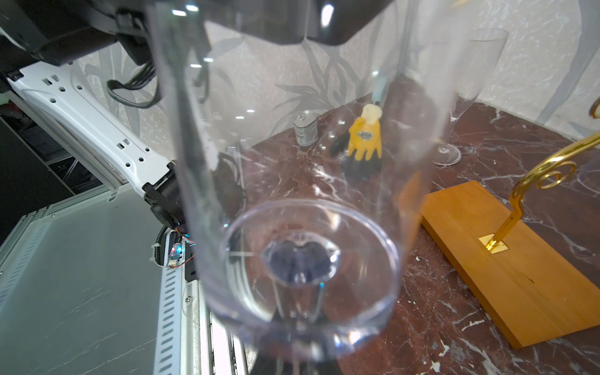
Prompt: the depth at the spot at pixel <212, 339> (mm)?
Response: Approximately 319 mm.

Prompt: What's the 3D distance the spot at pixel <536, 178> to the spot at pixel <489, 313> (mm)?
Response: Approximately 168 mm.

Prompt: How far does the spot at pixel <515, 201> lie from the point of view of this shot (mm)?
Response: Approximately 234 mm.

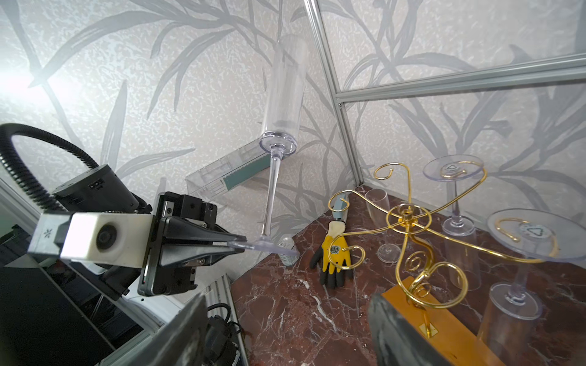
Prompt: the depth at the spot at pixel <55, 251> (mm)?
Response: Approximately 138 mm.

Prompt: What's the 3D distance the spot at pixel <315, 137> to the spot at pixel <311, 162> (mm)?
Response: Approximately 102 mm.

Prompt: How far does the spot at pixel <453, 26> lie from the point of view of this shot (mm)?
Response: Approximately 442 mm.

